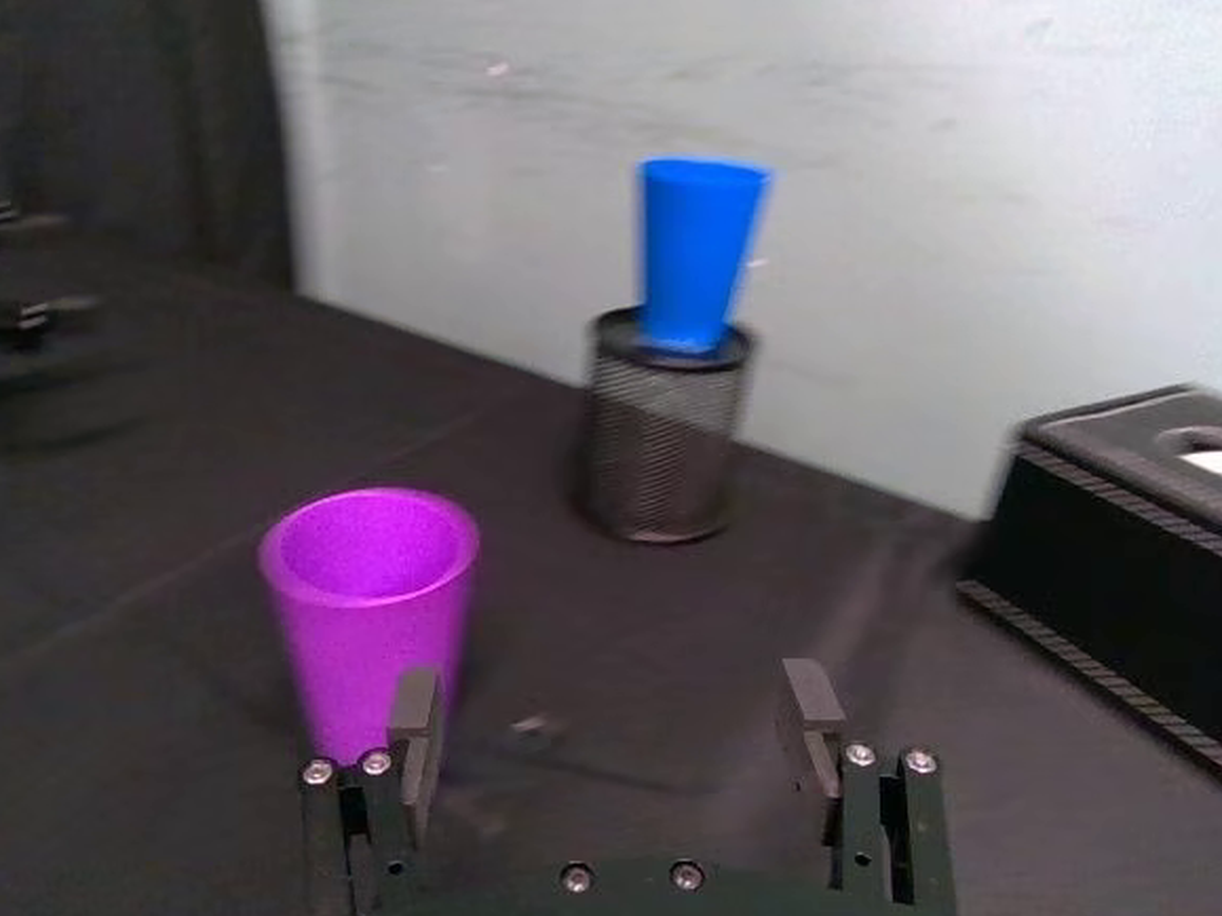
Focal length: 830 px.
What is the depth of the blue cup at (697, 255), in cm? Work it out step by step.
Physical size ≈ 5.0 cm
Opposite edges: (642, 255), (750, 255)
Size in the image = 750 - 642 = 108 px
Depth = focal length × physical size / size in the image = 830 × 5.0 / 108 = 38.4 cm
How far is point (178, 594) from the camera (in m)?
0.36
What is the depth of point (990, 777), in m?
0.30
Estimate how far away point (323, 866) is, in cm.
12.4
